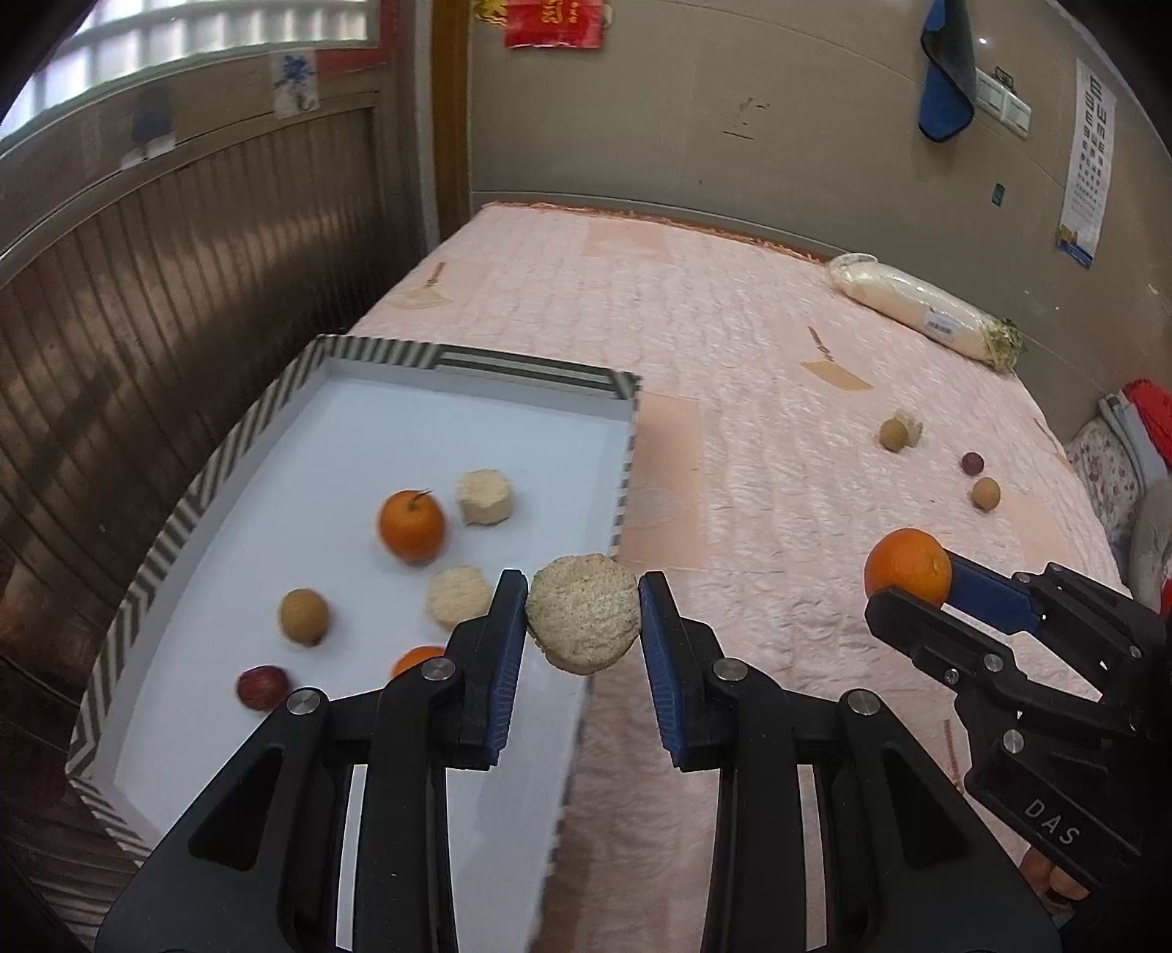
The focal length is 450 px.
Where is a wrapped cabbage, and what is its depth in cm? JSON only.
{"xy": [924, 314], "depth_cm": 41.6}
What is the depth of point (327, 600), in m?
0.185
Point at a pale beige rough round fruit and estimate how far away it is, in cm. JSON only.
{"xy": [584, 622], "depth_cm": 10.5}
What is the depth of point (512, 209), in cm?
57.3
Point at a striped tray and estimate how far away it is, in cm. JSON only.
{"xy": [469, 361], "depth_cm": 26.6}
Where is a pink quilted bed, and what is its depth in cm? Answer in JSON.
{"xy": [770, 411], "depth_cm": 30.2}
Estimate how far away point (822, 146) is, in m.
0.531
